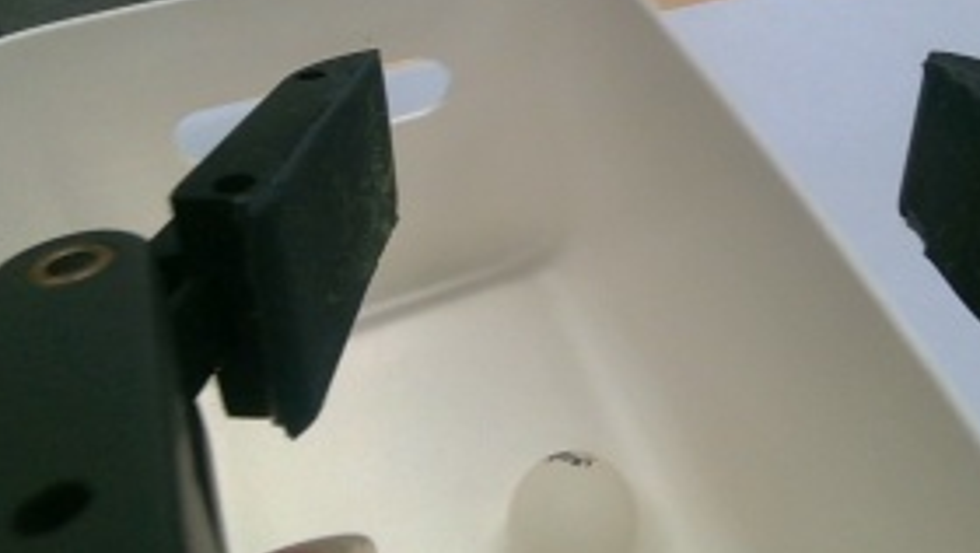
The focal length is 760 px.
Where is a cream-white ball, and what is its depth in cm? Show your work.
Location: (572, 512)
Endpoints: (509, 519), (635, 519)
Apparent size = 635 - 509 = 126 px
Actual size ≈ 4.0 cm
Distance from the camera = focal length × actual size / apparent size = 760 × 4.0 / 126 = 24.1 cm
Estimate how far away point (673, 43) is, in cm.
19.1
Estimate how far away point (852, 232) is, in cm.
34.1
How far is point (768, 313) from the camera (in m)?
0.187
